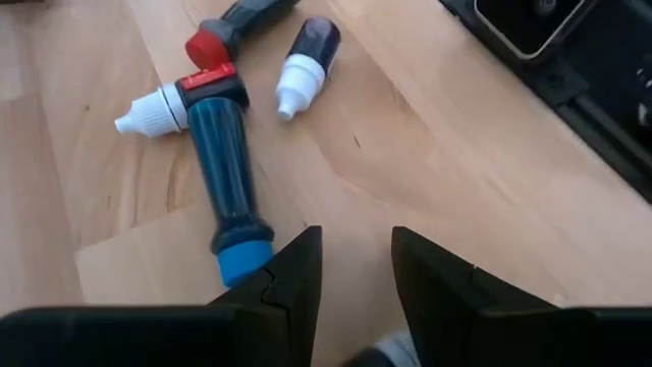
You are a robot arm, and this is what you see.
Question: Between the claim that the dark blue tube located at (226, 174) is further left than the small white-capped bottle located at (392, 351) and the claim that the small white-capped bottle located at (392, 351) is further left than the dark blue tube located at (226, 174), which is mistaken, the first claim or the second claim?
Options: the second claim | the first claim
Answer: the second claim

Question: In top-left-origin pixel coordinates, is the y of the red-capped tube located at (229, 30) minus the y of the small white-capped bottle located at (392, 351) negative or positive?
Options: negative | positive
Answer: negative

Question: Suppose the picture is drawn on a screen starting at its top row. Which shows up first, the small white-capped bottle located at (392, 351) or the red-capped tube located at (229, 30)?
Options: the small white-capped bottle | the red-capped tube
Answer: the red-capped tube

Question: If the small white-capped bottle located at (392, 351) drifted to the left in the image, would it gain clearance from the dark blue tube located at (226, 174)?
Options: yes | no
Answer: no

